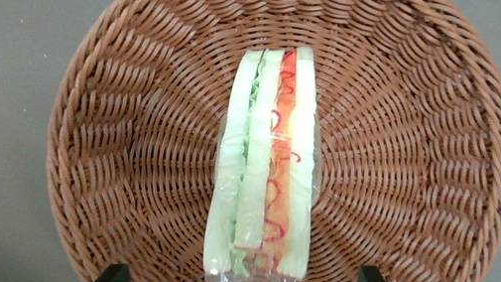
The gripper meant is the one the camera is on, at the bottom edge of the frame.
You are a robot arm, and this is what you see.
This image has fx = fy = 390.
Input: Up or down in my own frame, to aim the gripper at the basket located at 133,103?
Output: up
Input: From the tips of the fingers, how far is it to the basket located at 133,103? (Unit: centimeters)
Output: 16.1
